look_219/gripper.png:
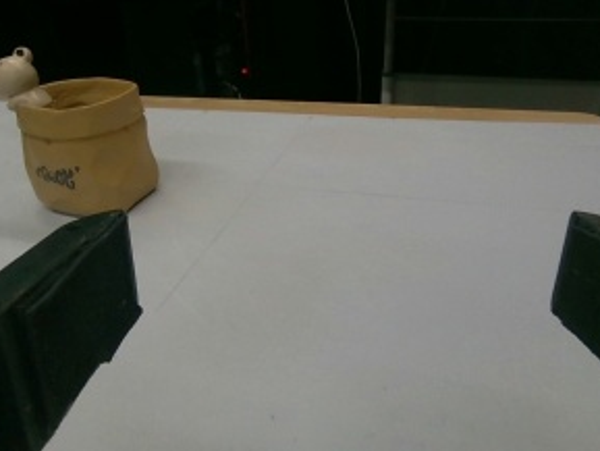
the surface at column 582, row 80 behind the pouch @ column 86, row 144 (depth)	122 cm
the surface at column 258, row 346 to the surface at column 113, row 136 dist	17 cm
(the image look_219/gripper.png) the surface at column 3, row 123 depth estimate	49 cm
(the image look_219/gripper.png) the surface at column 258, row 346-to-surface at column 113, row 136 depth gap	8 cm
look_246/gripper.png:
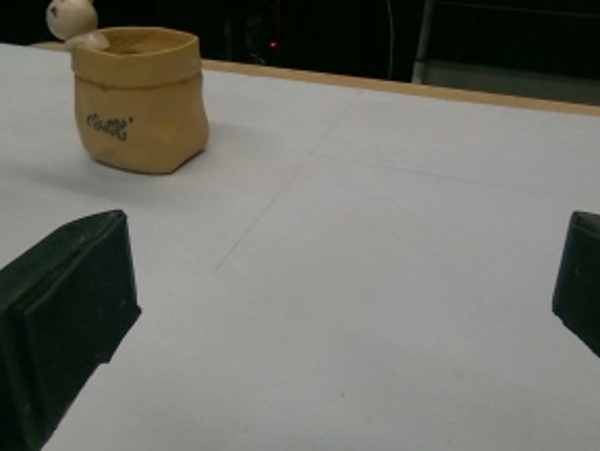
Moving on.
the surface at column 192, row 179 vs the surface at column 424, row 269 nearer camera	the surface at column 424, row 269
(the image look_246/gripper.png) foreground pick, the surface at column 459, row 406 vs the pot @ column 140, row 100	the surface at column 459, row 406
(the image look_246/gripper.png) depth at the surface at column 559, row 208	26 cm
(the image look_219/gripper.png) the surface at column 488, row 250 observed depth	25 cm
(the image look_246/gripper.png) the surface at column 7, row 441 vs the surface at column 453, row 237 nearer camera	the surface at column 7, row 441
